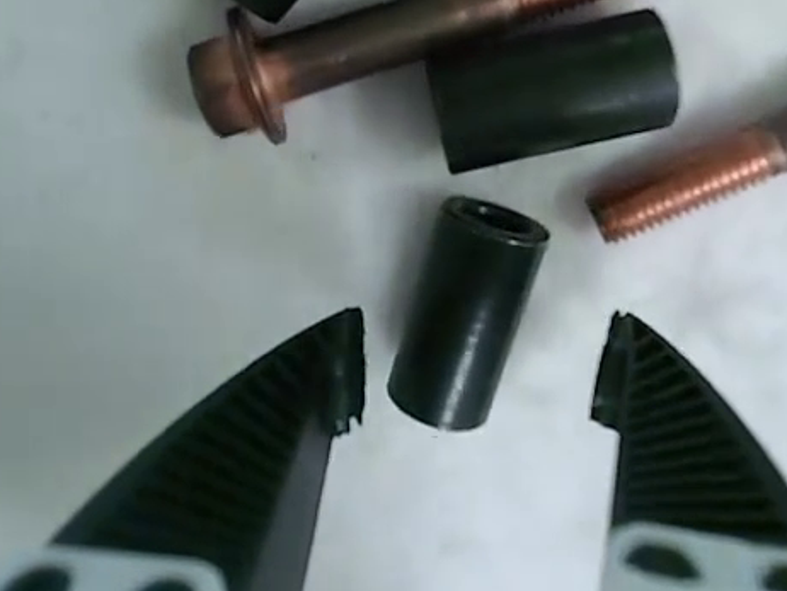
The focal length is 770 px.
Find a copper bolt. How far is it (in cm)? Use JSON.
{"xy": [428, 21], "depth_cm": 11.7}
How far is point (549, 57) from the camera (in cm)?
11.5
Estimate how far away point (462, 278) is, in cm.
12.5
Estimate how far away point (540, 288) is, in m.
0.138
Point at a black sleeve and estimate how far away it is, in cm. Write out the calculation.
Position in the image: (465, 312)
Edge pixels: (425, 422), (500, 207)
Size in the image = √((500 - 425)² + (422 - 207)²) = 228 px
Physical size ≈ 3.9 cm
Distance = focal length × physical size / size in the image = 770 × 3.9 / 228 = 13.2 cm
